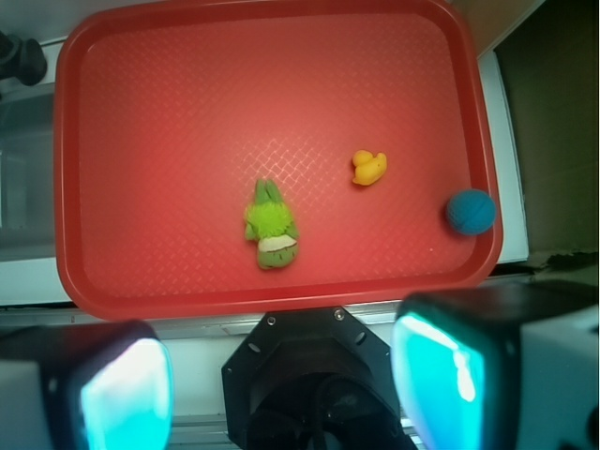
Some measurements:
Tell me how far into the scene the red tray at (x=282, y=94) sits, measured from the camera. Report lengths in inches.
12 inches
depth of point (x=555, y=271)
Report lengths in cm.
27 centimeters
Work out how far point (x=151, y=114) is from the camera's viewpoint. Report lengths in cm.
29 centimeters
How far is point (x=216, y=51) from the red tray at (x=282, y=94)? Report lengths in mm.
80 millimeters
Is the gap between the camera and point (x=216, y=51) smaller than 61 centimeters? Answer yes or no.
Yes
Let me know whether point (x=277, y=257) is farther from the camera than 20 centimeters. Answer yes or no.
Yes
